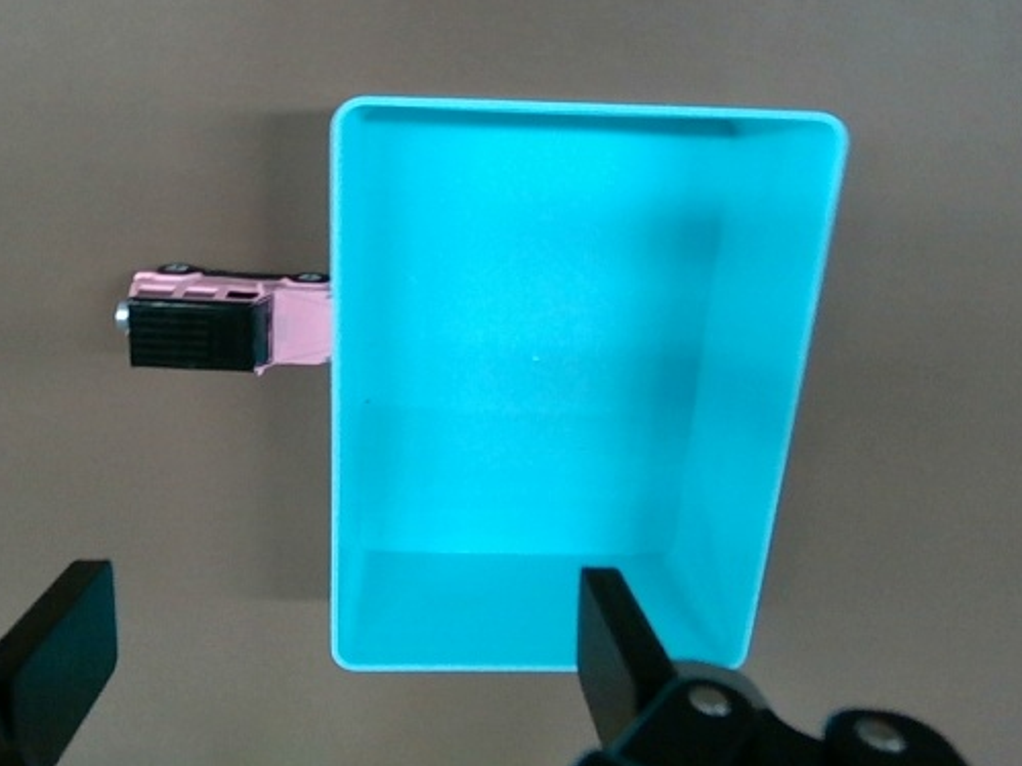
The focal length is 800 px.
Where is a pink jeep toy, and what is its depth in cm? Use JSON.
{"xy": [189, 316], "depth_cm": 43.9}
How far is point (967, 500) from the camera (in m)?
0.540
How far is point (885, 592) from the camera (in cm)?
55.9
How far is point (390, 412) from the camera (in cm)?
51.2
